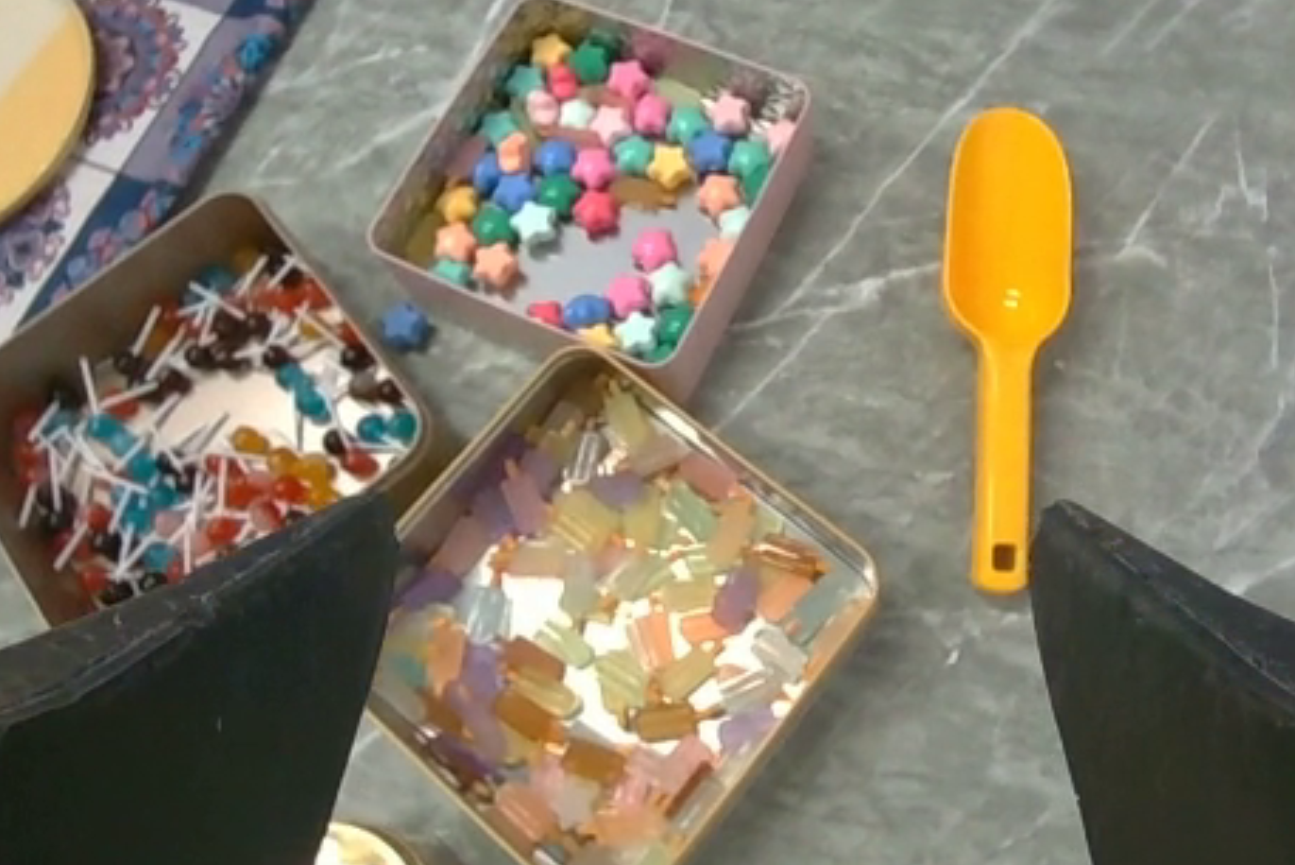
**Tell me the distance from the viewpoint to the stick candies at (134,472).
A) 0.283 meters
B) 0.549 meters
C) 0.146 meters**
B) 0.549 meters

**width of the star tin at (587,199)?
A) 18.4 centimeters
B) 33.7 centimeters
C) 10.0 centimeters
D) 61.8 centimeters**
A) 18.4 centimeters

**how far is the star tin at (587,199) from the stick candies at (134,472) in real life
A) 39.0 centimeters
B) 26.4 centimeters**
B) 26.4 centimeters

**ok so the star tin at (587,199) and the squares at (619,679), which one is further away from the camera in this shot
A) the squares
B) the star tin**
B) the star tin

